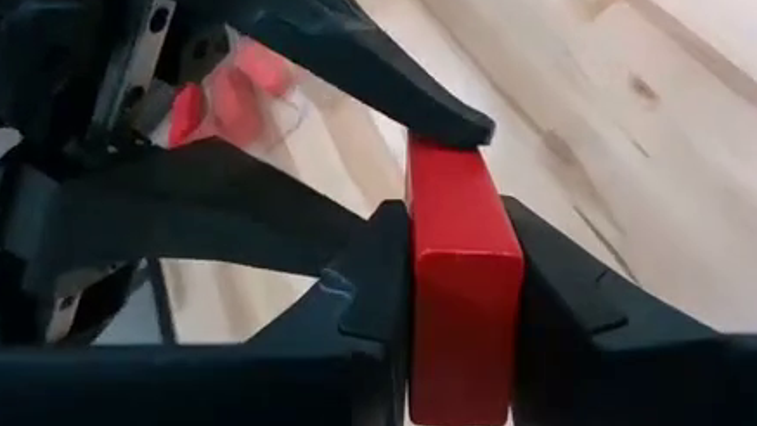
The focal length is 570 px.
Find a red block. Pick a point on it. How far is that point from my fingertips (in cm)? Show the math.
Where the fingertips would meet: at (460, 229), depth ~ 10.9 cm
Red block: at (463, 234), depth ~ 8.2 cm
Ahead = object depth - fingertip depth = 8.2 - 10.9 = -2.7 cm
Right of the fingertips ~ -0.2 cm
Down from the fingertips ~ -0.4 cm
Total distance = sqrt(ahead**2 + right**2 + down**2) = sqrt((-2.7)**2 + (-0.2)**2 + (-0.4)**2) = 2.7 cm
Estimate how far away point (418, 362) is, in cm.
8.0
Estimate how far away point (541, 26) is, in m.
0.430
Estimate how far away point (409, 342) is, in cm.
7.8
